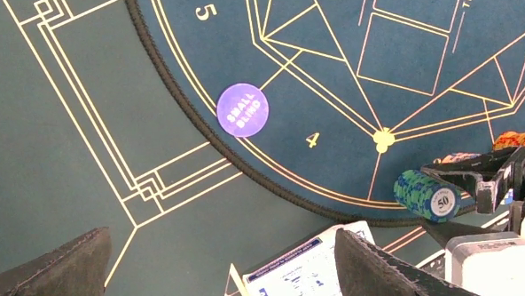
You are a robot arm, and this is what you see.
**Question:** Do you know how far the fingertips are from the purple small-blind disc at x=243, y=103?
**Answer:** 8.3 in

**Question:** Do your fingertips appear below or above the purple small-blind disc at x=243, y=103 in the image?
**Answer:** below

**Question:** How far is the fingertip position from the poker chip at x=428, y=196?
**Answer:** 10.6 in

